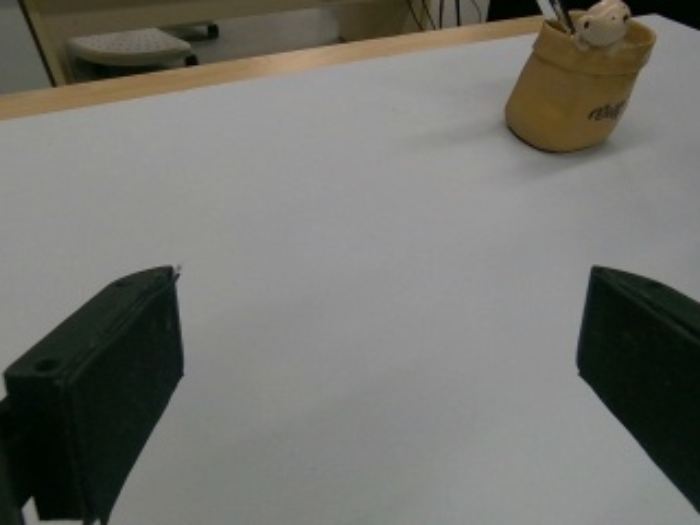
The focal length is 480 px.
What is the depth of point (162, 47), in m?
1.74
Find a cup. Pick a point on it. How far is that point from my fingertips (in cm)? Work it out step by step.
Where the fingertips would meet: at (371, 293), depth: about 11.4 cm
Cup: at (576, 92), depth: about 32.0 cm
Forward = object depth - fingertip depth = 32.0 - 11.4 = 20.6 cm
Right of the fingertips: about 15.7 cm
Down from the fingertips: about -12.2 cm
Straight-line distance = sqrt(forward^2 + right^2 + down^2) = sqrt(20.6^2 + 15.7^2 + (-12.2)^2) = 28.6 cm
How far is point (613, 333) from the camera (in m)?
0.09
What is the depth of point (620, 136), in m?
0.38
